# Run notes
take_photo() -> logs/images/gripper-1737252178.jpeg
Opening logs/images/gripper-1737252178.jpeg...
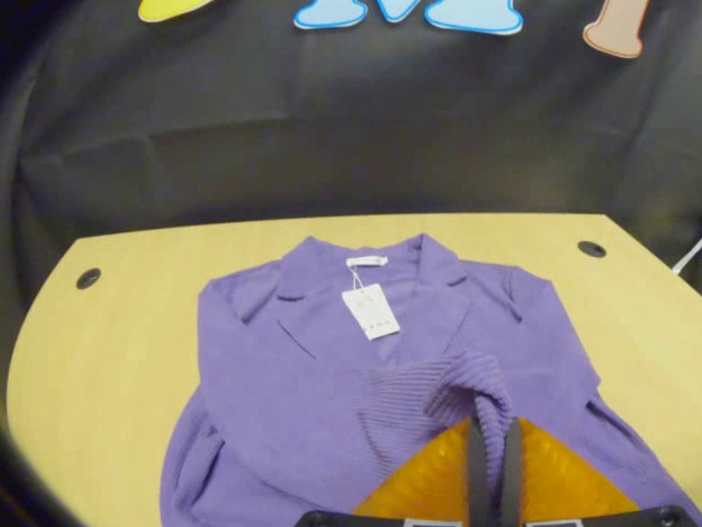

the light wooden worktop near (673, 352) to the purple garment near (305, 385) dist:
49.1 centimeters.
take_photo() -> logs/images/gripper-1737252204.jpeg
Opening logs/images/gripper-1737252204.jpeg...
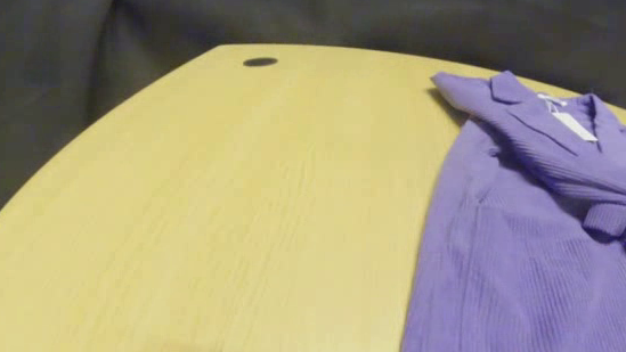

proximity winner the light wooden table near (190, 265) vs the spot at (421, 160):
The light wooden table near (190, 265).
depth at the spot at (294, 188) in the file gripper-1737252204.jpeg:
31.7 centimeters.
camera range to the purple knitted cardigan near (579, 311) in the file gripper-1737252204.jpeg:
18.9 centimeters.
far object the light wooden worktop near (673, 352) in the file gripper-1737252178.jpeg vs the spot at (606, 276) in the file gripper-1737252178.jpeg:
The spot at (606, 276) in the file gripper-1737252178.jpeg.
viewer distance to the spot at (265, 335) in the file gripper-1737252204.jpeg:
19.1 centimeters.
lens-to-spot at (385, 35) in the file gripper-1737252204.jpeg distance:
77.9 centimeters.
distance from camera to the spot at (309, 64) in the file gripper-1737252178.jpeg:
56.1 centimeters.
